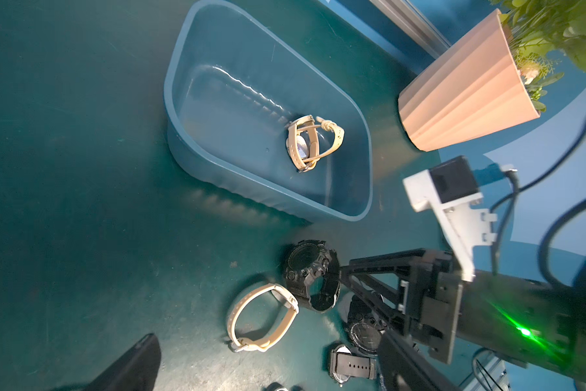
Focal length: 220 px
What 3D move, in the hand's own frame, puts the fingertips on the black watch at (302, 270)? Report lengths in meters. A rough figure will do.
0.03 meters right; 0.07 meters down; 0.11 meters forward

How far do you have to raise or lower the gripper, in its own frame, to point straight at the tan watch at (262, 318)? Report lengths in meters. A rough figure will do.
0.11 meters down

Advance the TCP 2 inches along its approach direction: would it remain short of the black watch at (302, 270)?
yes

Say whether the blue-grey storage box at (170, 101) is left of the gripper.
yes

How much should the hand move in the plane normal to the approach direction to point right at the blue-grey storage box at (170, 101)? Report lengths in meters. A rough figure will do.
0.07 meters left; 0.08 meters up

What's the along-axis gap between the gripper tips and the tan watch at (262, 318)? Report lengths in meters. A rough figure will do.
roughly 0.09 meters

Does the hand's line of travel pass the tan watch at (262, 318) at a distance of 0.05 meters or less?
no

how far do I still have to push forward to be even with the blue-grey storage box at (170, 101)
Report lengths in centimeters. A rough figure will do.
roughly 11 centimeters

